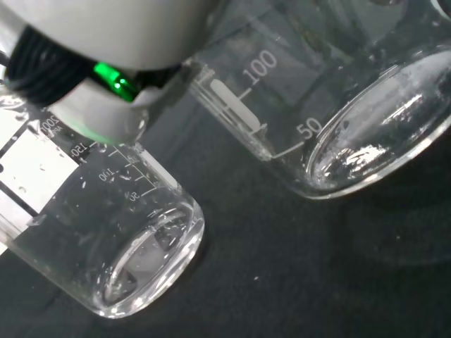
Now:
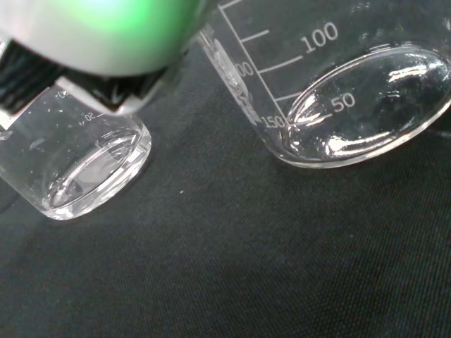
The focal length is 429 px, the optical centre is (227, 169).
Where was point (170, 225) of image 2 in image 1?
[253, 325]
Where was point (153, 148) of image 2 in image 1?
[207, 225]
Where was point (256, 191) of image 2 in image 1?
[359, 276]
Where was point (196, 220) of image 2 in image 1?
[287, 317]
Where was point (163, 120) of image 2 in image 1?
[212, 190]
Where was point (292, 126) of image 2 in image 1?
moved
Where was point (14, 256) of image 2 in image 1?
out of view
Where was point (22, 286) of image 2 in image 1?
out of view
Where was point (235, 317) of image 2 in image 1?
out of view
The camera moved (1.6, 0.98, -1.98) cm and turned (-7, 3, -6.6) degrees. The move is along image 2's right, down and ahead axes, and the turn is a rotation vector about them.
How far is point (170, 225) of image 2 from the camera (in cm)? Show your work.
Same point in image 1: (253, 325)
Lens distortion: small
Without the rotation = (253, 325) rotated by (7, -3, 6.6) degrees = (216, 269)
Parallax in x = 216 - 170 = 46 px
Pixels from centre = 216 - 227 = -11 px
Depth = (focal length × move right - pixels from centre × move ahead) / parallax = (429 × 1.6 - (-11) × (-1.98)) / 46 = (686.4 - 21.78) / 46 = 664.62 / 46 = 14.4 cm
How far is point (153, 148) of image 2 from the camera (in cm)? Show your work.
Same point in image 1: (207, 225)
Lens distortion: small
Without the rotation = (207, 225) rotated by (7, -3, 6.6) degrees = (181, 169)
Parallax in x = 181 - 153 = 28 px
Pixels from centre = 181 - 227 = -46 px
Depth = (focal length × move right - pixels from centre × move ahead) / parallax = (429 × 1.6 - (-46) × (-1.98)) / 28 = (686.4 - 91.08) / 28 = 595.32 / 28 = 21.3 cm
